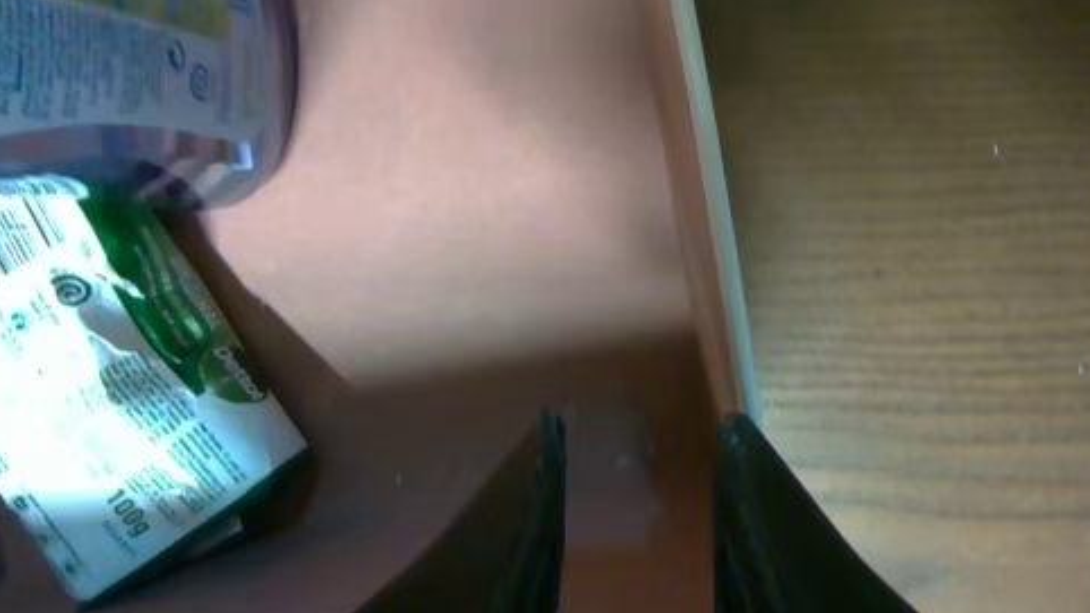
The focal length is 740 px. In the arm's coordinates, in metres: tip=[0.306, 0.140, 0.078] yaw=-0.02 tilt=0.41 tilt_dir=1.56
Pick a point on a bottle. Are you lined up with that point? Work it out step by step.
Bottle: pixel (109, 35)
Where the gripper would land: (640, 339)
Gap right in the picture ≈ -0.088 m
Gap up in the picture ≈ 0.062 m
Picture right, in the arm's axes = (cos(yaw), sin(yaw)) = (cos(-0.02), sin(-0.02)) = (1.000, -0.020)
Picture up, in the arm's axes = (-sin(yaw), cos(yaw)) = (0.020, 1.000)
Move = gap right * picture right + gap up * picture up = -0.088 * (1.000, -0.020) + 0.062 * (0.020, 1.000) = (-0.087, 0.064) m
Goal = tip + move = (0.306, 0.140) + (-0.087, 0.064) = (0.219, 0.204) m
Length of the move = sqrt((-0.087)^2 + 0.064^2) = 0.108 m
Lined up (within 0.02 m)? 0.108 >= 0.02, so no
